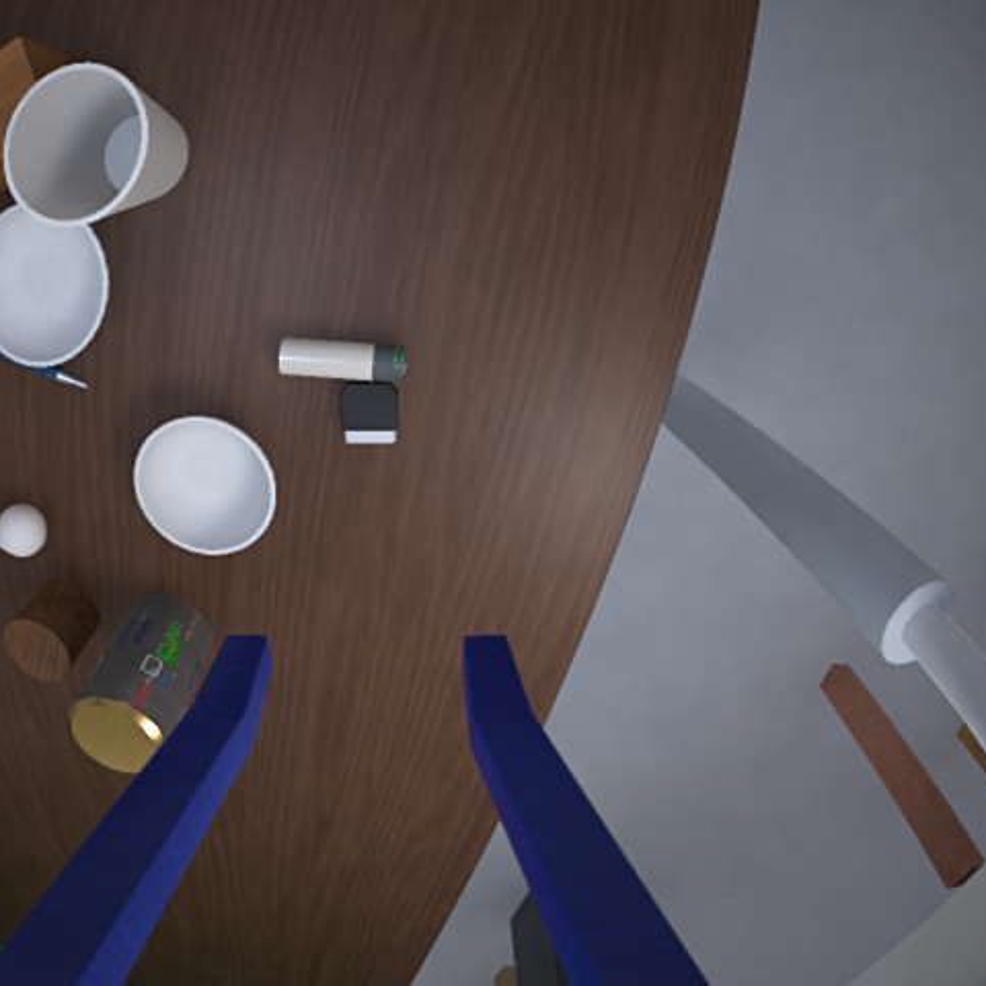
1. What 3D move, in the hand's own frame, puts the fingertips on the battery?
Go 27 millimetres left, 4 millimetres up and 241 millimetres forward.
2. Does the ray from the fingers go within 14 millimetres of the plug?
nope
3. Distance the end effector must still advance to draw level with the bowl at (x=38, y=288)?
Approximately 261 millimetres.
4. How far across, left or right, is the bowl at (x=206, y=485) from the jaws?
Should be 121 millimetres left.
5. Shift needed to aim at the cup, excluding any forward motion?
170 millimetres left and 138 millimetres up in the tool frame.
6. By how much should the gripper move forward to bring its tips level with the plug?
250 millimetres along the approach axis.
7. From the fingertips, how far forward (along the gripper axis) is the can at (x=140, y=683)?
164 millimetres more.
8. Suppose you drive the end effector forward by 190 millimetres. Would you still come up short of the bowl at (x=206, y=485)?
yep
